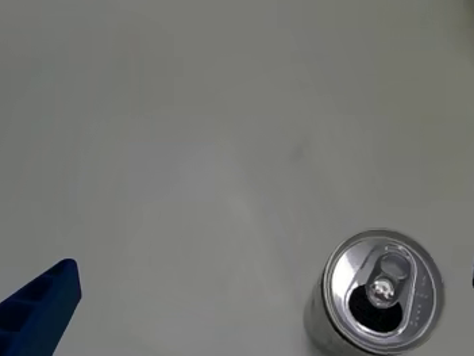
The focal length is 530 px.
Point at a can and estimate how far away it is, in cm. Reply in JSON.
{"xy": [367, 294], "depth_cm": 22.3}
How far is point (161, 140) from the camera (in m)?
0.355
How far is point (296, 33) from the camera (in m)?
0.406
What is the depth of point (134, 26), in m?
0.397
